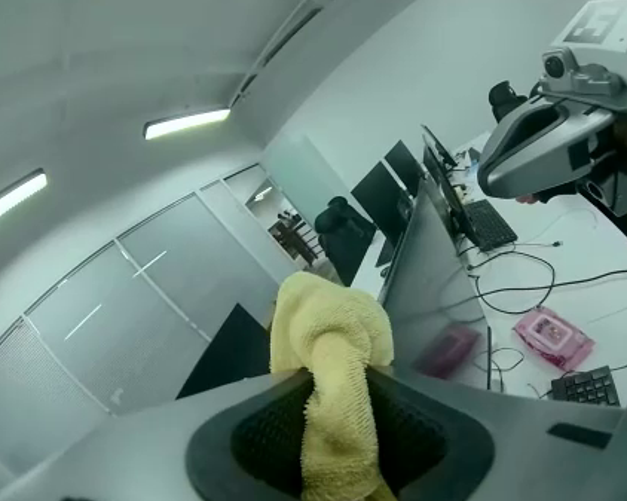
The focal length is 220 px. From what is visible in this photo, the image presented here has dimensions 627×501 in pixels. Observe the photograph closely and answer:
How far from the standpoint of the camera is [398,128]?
9.404ft

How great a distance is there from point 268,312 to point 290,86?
347.3 centimetres

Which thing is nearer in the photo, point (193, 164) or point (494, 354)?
point (494, 354)

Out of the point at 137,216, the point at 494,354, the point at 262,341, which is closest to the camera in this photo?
the point at 494,354

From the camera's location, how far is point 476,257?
2.437ft

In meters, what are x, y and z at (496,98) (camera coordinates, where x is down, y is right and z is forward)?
(-1.293, 1.501, 1.332)

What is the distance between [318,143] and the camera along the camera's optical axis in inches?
136.71

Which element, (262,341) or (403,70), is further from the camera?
(403,70)

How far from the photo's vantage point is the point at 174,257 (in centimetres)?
232.9

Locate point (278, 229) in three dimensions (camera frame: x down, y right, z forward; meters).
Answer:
(-0.336, -0.561, 3.583)

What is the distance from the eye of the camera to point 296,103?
10.792 ft

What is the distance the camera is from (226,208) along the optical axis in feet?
10.016

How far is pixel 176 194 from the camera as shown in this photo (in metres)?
2.603

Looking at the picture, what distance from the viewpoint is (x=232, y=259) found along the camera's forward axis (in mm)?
2814

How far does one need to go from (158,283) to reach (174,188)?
4.112 feet

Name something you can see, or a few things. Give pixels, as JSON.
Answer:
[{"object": "yellow cloth", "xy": [330, 329]}]

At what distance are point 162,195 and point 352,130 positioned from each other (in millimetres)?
2777

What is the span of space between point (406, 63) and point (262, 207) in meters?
2.975
